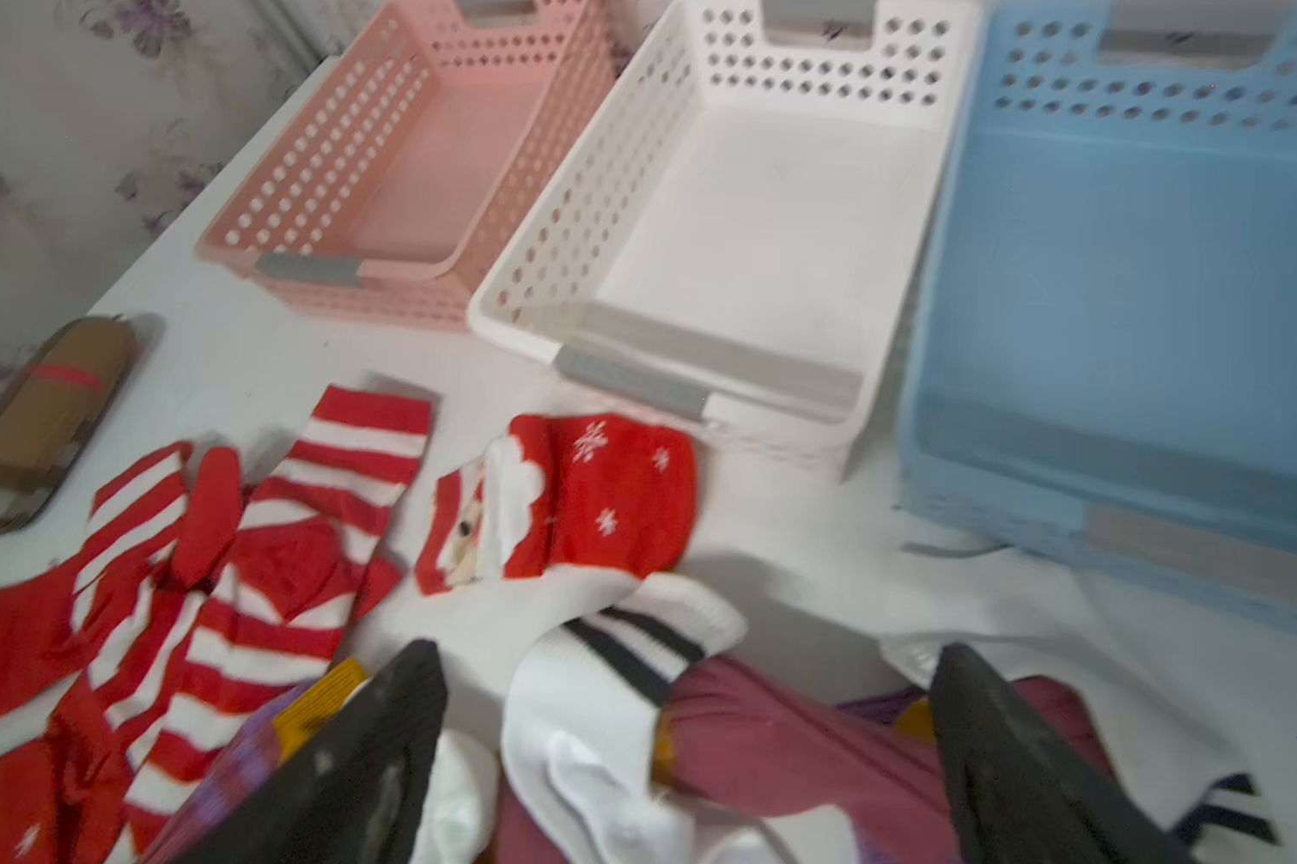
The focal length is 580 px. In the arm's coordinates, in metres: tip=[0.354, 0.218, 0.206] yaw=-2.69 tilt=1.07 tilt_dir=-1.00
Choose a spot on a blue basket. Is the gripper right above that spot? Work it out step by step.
Blue basket: at (1199, 380)
Where the gripper would land: (764, 730)
Error right in the picture ≈ 0.227 m
Error up in the picture ≈ 0.143 m
Picture right, in the arm's axes = (cos(yaw), sin(yaw)) = (cos(-2.69), sin(-2.69)) = (-0.900, -0.436)
Picture up, in the arm's axes = (-sin(yaw), cos(yaw)) = (0.436, -0.900)
Move = error right × picture right + error up × picture up = 0.227 × (-0.900, -0.436) + 0.143 × (0.436, -0.900) = (-0.142, -0.228) m
Target = tip + move = (0.354, 0.218) + (-0.142, -0.228) = (0.212, -0.010) m
Distance to move = √((-0.142)² + (-0.228)²) = 0.269 m
Lined up (within 0.02 m)? 0.269 ≥ 0.02, so no
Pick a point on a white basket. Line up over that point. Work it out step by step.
White basket: at (701, 272)
Where the gripper would land: (764, 730)
Error right in the picture ≈ -0.026 m
Error up in the picture ≈ 0.248 m
Picture right, in the arm's axes = (cos(yaw), sin(yaw)) = (cos(-2.69), sin(-2.69)) = (-0.900, -0.436)
Picture up, in the arm's axes = (-sin(yaw), cos(yaw)) = (0.436, -0.900)
Move = error right × picture right + error up × picture up = -0.026 × (-0.900, -0.436) + 0.248 × (0.436, -0.900) = (0.132, -0.212) m
Target = tip + move = (0.354, 0.218) + (0.132, -0.212) = (0.486, 0.006) m
Distance to move = √(0.132² + (-0.212)²) = 0.250 m
Lined up before the move (within 0.02 m)? 0.250 ≥ 0.02, so no
